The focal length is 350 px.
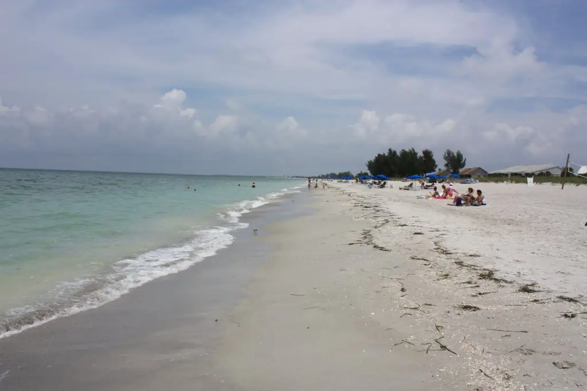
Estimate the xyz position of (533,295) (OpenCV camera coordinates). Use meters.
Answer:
(3.63, 1.51, 5.34)

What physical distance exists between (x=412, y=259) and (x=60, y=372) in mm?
6750

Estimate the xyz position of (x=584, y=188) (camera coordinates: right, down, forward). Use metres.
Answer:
(30.75, -0.79, 37.34)

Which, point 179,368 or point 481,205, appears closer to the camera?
point 179,368

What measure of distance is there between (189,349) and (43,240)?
388 inches

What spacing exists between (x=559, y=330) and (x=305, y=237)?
8.79 meters

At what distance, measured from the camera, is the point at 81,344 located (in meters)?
4.37

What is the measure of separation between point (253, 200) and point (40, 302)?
99.9 ft

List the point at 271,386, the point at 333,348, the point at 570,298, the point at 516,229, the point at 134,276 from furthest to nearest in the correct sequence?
the point at 516,229
the point at 134,276
the point at 570,298
the point at 333,348
the point at 271,386

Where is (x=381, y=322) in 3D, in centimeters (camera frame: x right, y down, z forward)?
(118, 170, 473)

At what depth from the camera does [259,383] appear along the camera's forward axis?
3.39 metres

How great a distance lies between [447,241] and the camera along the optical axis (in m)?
9.92

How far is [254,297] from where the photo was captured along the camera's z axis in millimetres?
6105

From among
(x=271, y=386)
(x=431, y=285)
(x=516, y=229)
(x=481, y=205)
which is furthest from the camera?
(x=481, y=205)

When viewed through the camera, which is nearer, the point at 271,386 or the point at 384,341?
the point at 271,386

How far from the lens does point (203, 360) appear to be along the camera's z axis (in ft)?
12.8

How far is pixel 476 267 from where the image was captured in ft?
23.2

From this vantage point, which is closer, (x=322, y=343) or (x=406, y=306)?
(x=322, y=343)

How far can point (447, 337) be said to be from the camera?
13.6 feet

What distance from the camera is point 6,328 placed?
4.85m

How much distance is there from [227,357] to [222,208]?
2207cm

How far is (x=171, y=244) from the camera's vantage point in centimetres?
1147

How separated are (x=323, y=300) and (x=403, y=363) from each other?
7.18 feet
